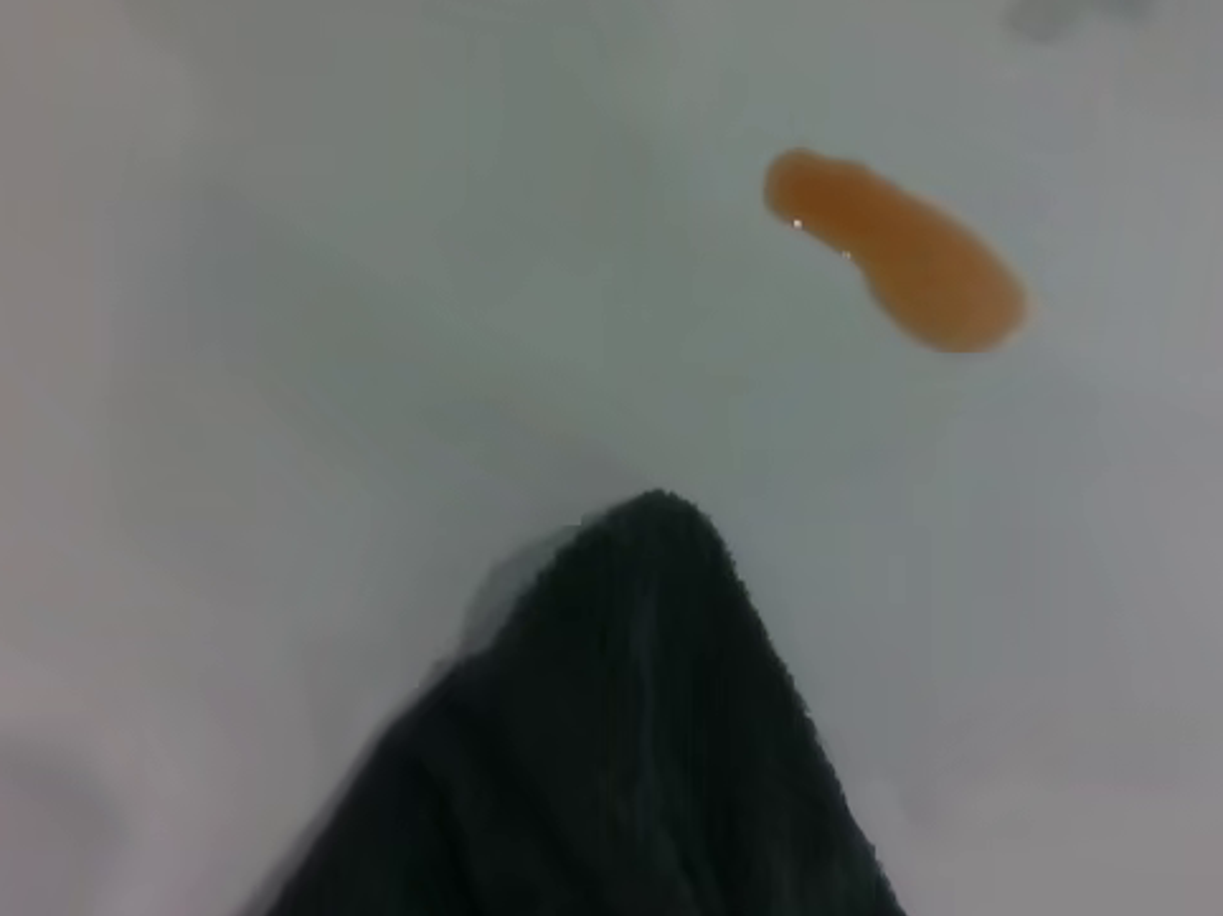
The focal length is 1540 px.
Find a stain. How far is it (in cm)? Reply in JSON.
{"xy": [891, 247], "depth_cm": 31.4}
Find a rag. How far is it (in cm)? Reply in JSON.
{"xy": [607, 754], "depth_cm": 22.4}
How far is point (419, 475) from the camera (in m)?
0.260
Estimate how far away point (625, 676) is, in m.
0.230
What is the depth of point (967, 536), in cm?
28.9
